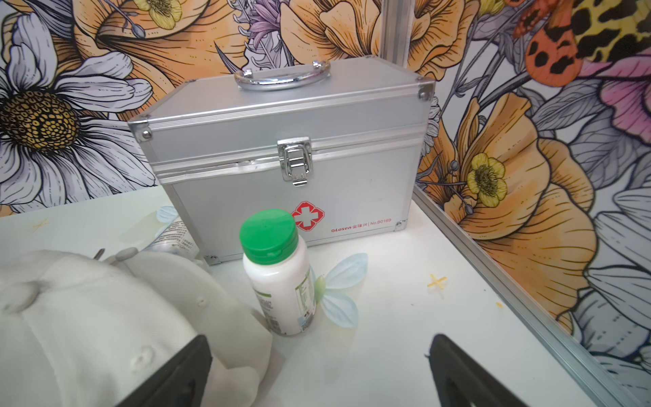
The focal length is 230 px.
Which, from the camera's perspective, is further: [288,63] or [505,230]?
[288,63]

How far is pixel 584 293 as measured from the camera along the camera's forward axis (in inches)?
8.20

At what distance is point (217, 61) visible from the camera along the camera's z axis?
0.366 meters

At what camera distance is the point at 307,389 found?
179 mm

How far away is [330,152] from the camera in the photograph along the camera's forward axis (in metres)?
0.220

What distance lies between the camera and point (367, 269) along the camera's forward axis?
25.7 centimetres

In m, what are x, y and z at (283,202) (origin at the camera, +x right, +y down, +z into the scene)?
(-0.038, -0.010, 0.244)

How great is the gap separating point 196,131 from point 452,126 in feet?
1.042

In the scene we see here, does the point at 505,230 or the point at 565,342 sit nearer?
the point at 565,342

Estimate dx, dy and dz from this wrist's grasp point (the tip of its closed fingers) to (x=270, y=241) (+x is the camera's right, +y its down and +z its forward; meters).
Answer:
(-0.034, -0.032, 0.059)

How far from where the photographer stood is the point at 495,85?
247 millimetres

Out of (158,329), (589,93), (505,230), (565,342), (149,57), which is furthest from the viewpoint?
(149,57)

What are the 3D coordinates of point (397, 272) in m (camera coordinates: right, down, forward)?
(0.086, 0.062, 0.252)

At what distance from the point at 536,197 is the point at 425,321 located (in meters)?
0.164

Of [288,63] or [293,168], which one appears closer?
[293,168]

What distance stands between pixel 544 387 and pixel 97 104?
61.6 cm

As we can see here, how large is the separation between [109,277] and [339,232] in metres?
0.212

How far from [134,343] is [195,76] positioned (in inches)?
15.48

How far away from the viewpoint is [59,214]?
0.394 m

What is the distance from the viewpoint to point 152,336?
0.106 meters

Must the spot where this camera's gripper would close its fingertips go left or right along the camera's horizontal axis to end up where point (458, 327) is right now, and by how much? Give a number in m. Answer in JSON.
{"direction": "right", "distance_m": 0.125}

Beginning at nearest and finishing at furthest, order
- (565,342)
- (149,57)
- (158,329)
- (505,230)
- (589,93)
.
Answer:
(158,329), (589,93), (565,342), (505,230), (149,57)

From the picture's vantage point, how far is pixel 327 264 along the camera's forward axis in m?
0.266

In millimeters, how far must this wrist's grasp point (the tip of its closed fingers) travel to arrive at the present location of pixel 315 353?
121

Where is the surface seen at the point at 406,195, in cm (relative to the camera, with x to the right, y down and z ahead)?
(10.2, -1.8, 26.9)

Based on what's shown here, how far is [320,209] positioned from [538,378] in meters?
0.224

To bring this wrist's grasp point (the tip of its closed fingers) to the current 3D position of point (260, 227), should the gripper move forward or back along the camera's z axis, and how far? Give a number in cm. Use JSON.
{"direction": "forward", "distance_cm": 6.7}
